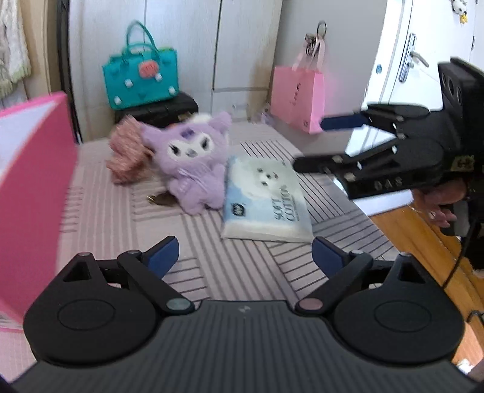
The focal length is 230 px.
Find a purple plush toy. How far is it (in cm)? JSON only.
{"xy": [190, 152], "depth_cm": 22.9}
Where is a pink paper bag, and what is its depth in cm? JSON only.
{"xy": [298, 88], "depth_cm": 90.1}
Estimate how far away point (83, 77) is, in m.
0.722
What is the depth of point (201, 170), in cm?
23.4
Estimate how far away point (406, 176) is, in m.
0.125
